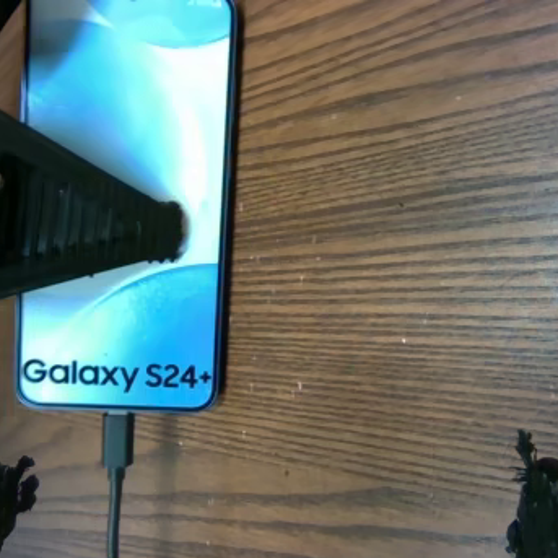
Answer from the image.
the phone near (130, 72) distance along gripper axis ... 0.14 m
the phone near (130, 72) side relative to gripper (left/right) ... left
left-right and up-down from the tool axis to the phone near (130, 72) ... left: 0.05 m; up: 0.06 m
